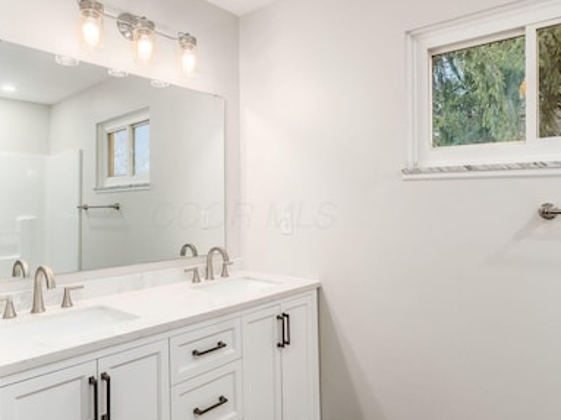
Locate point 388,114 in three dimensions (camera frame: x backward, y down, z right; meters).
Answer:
(-1.95, -0.44, 0.49)

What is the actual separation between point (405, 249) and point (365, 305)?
0.34 metres

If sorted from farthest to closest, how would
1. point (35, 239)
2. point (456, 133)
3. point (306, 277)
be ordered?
point (306, 277), point (456, 133), point (35, 239)

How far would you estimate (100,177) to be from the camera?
1837mm

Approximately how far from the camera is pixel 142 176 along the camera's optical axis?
2.01m

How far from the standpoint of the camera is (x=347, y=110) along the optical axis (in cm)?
207

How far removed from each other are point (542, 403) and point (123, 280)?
1802mm

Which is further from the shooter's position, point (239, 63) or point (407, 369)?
point (239, 63)

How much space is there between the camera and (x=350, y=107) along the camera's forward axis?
207 cm

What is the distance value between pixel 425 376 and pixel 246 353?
0.80 metres

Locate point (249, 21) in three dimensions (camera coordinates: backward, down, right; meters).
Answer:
(-2.48, -1.15, -0.20)

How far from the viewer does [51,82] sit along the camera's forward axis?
165 cm

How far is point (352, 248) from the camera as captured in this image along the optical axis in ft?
6.77

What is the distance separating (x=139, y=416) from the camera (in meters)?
1.31

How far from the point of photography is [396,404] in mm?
1930

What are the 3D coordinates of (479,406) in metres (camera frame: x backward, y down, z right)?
(-1.73, 0.80, 0.80)

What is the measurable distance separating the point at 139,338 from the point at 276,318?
73cm

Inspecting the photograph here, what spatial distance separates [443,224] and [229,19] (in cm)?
172

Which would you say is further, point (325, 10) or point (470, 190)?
point (325, 10)

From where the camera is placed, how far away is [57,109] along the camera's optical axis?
1.69 m

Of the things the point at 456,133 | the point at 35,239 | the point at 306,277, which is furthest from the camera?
the point at 306,277

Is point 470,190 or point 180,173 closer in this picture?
point 470,190

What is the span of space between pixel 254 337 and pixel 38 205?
1083 mm
